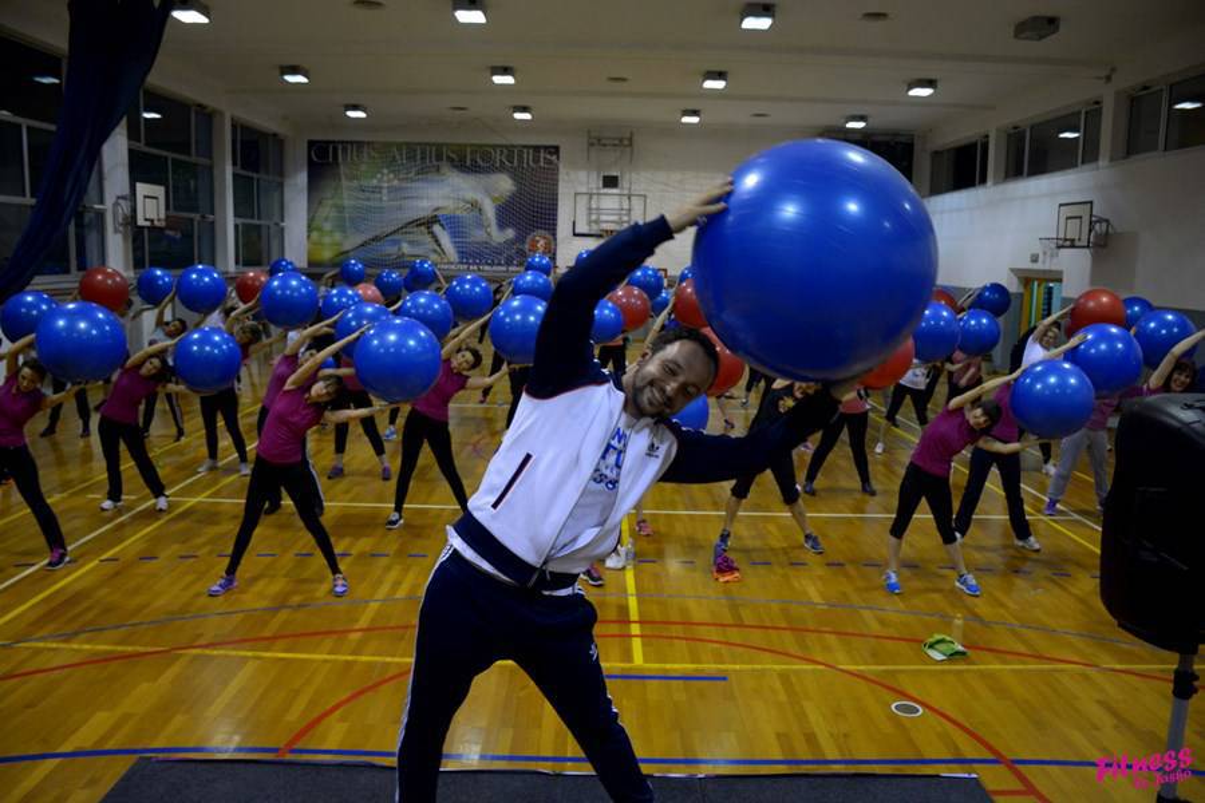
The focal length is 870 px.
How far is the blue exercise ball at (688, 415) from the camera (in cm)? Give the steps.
Opposite edges: (672, 418), (709, 418)
Physical size ≈ 22.3 cm
Apparent size = 709 − 672 = 37 px
Depth = focal length × physical size ÷ apparent size = 870 × 22.3 ÷ 37 = 524.4 cm
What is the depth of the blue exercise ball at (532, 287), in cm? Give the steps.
Opposite edges: (511, 285), (553, 285)
Physical size ≈ 40.2 cm
Apparent size = 553 − 511 = 42 px
Depth = focal length × physical size ÷ apparent size = 870 × 40.2 ÷ 42 = 832.7 cm
